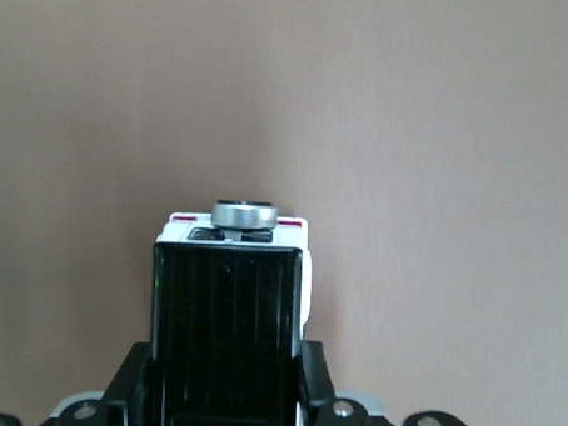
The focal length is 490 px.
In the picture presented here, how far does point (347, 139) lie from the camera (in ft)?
0.591

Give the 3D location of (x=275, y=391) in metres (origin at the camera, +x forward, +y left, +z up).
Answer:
(0.140, 0.003, -0.051)

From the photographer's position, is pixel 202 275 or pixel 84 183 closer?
pixel 202 275

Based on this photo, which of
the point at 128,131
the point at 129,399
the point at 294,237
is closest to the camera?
the point at 129,399

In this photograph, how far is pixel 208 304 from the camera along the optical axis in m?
0.138

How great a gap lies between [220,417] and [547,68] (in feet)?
0.545

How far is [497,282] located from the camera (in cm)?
18.5

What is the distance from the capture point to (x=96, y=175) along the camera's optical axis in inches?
6.98

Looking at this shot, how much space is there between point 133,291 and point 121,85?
77 mm

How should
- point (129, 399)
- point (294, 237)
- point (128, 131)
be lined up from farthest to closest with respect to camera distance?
1. point (128, 131)
2. point (294, 237)
3. point (129, 399)

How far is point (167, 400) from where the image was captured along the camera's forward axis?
0.139 meters

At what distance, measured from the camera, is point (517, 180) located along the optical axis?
18.3 cm

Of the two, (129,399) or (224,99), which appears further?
(224,99)

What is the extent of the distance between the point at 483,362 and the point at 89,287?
0.491ft

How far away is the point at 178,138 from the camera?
178 millimetres

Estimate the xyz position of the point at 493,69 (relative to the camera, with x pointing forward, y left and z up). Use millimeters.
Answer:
(180, -77, 53)

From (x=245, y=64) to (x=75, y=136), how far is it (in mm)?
69

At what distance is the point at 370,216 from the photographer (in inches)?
7.17

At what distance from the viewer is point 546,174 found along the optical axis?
18.4cm

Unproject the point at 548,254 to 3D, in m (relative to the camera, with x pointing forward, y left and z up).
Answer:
(0.185, -0.098, -0.015)

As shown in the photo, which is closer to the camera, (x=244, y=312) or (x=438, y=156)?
(x=244, y=312)

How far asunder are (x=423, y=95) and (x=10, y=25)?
0.157m

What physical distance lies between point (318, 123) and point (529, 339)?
0.368ft
